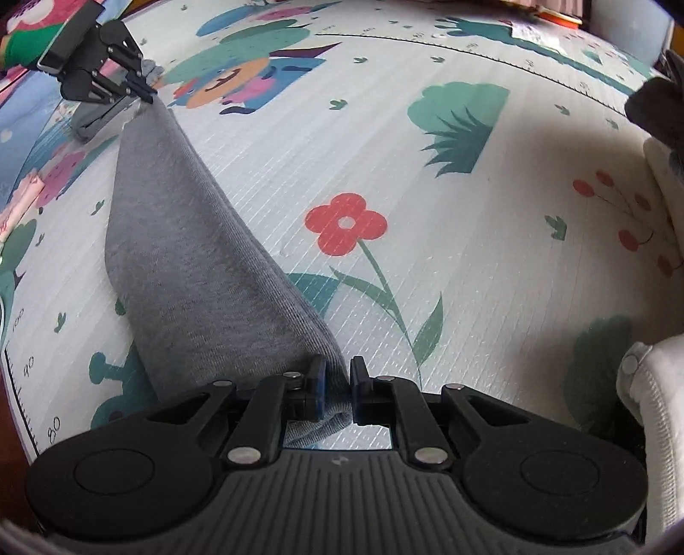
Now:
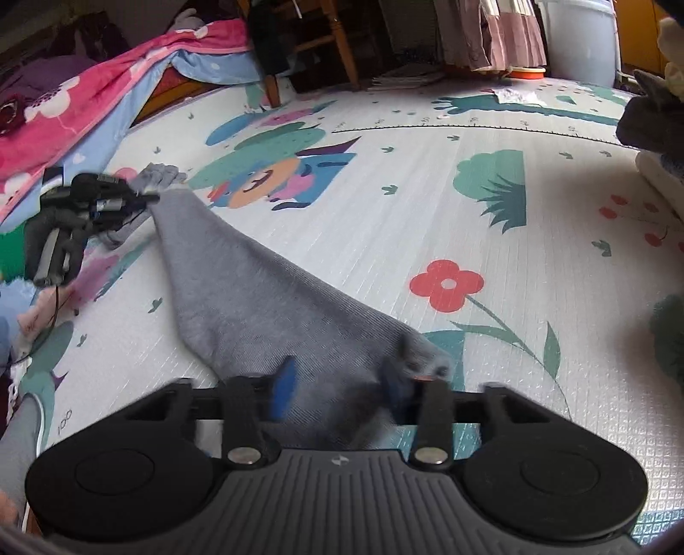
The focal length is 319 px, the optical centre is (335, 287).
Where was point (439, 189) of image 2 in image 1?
[390, 112]
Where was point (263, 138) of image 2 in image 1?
[250, 33]
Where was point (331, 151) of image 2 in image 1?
[303, 54]
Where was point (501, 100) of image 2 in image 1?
[515, 35]
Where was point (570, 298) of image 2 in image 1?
[484, 276]
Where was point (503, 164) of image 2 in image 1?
[480, 99]
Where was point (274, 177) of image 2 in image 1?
[238, 77]
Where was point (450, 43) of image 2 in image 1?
out of view
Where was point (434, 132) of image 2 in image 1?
[419, 49]
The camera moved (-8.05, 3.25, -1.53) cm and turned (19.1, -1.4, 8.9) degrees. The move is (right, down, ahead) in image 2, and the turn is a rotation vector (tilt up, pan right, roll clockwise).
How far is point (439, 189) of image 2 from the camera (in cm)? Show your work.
In image 1: (390, 112)
Lens distortion: too large to triangulate
Depth by eye ≈ 35.9 cm
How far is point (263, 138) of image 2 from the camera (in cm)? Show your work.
In image 1: (250, 33)
Lens distortion: too large to triangulate
Depth by eye ≈ 77.5 cm
